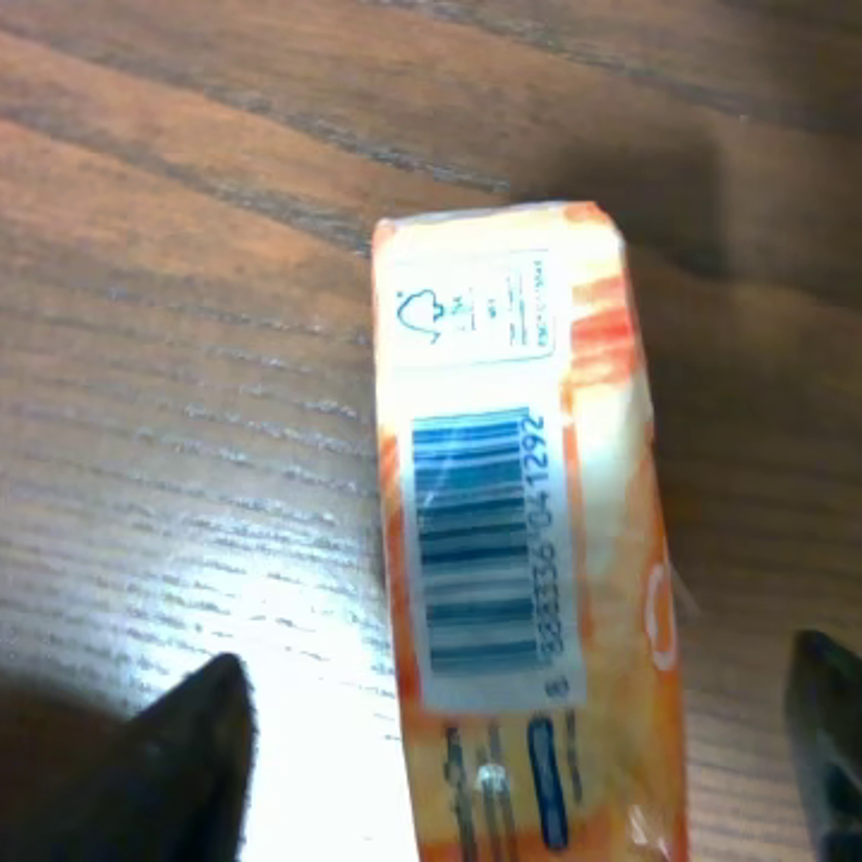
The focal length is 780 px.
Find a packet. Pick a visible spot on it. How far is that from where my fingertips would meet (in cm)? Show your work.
Where the fingertips would meet: pixel (501, 713), depth ≈ 9.5 cm
Packet: pixel (523, 525), depth ≈ 7.5 cm
Forward = object depth - fingertip depth = 7.5 - 9.5 = -2.0 cm
Right of the fingertips ≈ 0.2 cm
Down from the fingertips ≈ -2.5 cm
Straight-line distance = √(forward² + right² + down²) = √((-2.0)² + 0.2² + (-2.5)²) = 3.2 cm
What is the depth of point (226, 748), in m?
0.08
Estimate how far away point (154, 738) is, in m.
0.07
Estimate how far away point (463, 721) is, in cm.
7.5
